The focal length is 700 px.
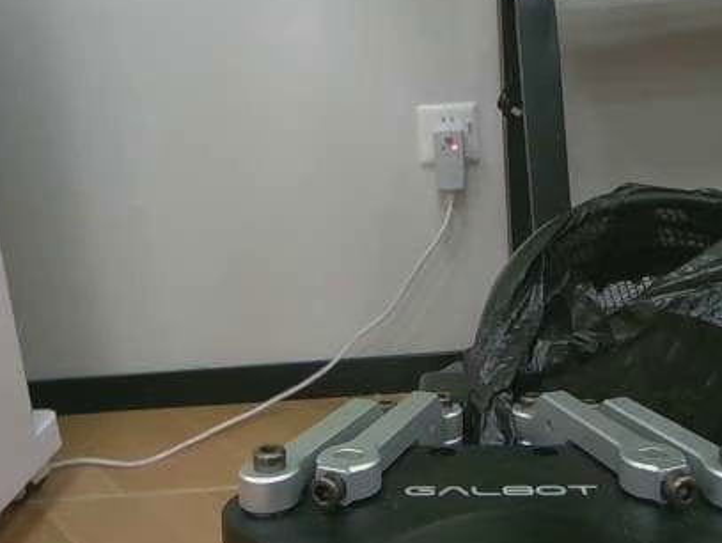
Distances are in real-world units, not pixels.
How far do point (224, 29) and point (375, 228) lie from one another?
351 millimetres

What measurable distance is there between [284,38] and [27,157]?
0.413 m

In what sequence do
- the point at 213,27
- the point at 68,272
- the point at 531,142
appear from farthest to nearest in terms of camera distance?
the point at 68,272 > the point at 213,27 > the point at 531,142

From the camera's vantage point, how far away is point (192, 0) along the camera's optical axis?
0.975m

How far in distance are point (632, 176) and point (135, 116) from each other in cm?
72.2

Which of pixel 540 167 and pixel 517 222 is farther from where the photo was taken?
pixel 517 222

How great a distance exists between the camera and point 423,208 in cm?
102.5

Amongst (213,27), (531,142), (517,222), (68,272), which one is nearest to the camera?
(531,142)

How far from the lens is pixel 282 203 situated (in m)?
1.041

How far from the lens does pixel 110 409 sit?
1.139 meters

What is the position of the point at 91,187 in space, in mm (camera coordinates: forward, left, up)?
(1061, 390, 124)

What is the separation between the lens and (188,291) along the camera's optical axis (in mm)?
1091

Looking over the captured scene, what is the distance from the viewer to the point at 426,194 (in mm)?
1018

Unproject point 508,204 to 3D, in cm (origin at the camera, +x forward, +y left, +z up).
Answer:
(88.6, -18.9, 8.5)

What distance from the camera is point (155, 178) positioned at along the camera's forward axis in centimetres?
104.9

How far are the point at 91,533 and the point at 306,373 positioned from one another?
1.181 ft

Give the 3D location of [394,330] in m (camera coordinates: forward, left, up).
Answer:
(1.078, -0.052, -0.090)

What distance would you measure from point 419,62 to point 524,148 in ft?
0.734

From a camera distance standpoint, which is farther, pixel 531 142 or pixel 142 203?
pixel 142 203

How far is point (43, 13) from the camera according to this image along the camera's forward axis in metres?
0.998

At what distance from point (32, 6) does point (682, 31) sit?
2.975 ft

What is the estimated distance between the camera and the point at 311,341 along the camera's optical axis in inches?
43.08
